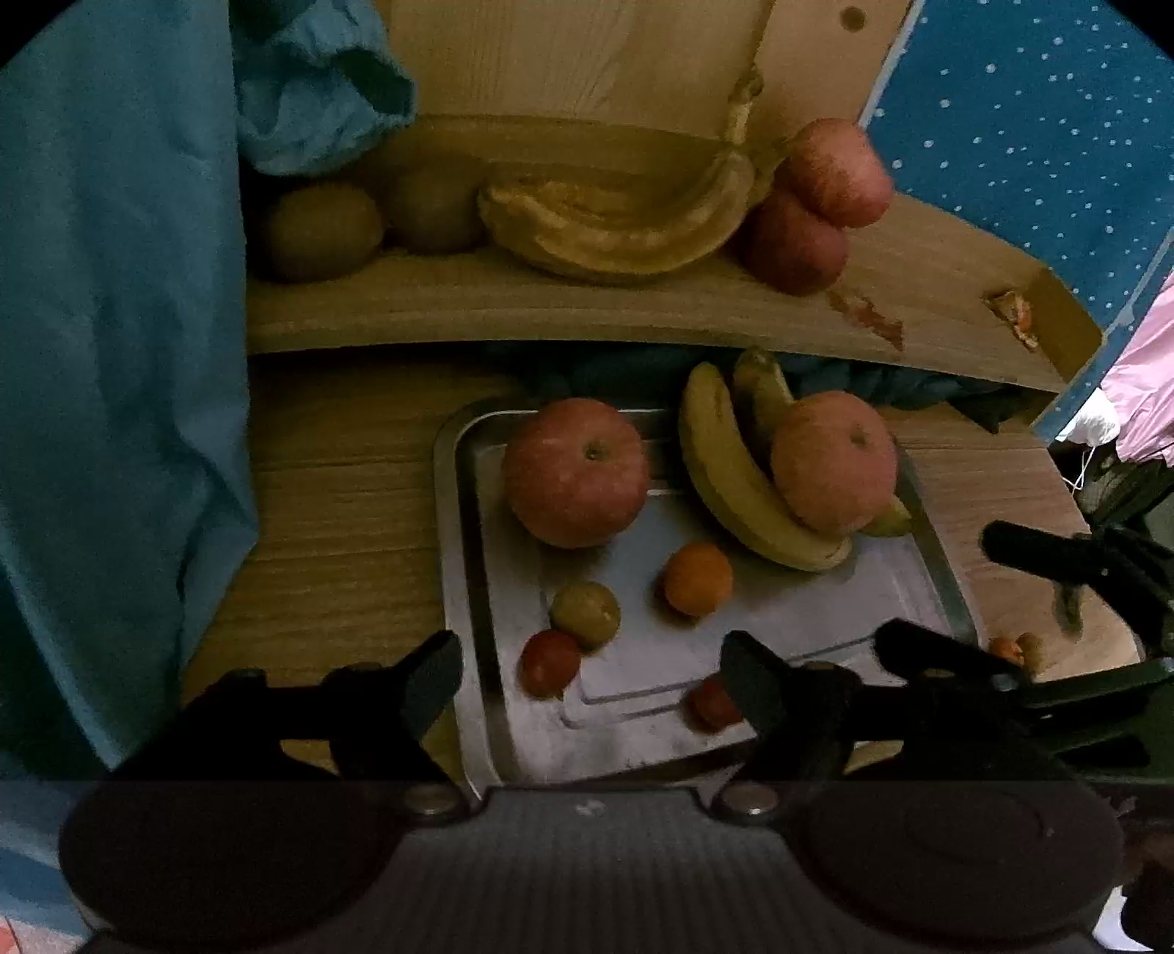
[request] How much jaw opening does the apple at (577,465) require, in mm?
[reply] 62mm
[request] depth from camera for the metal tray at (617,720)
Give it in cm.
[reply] 22.2cm
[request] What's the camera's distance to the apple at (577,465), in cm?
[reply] 21.5cm
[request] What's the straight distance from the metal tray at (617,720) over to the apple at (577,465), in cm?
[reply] 11.0cm
